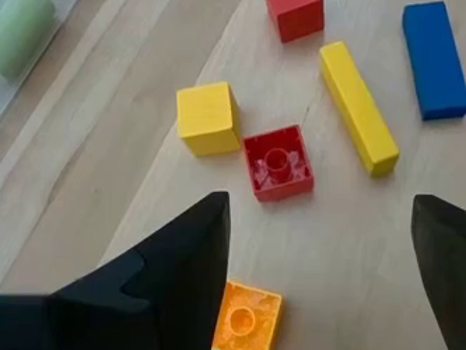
Measuring each object's horizontal distance from the right edge of the image, which is closer, the yellow block located at (371, 136) or the small red block located at (281, 174)? Answer: the yellow block
Suppose a fan blew on the yellow block located at (371, 136) from the side that faces the centre of the picture. Which way would it get pushed, left or right? Answer: right
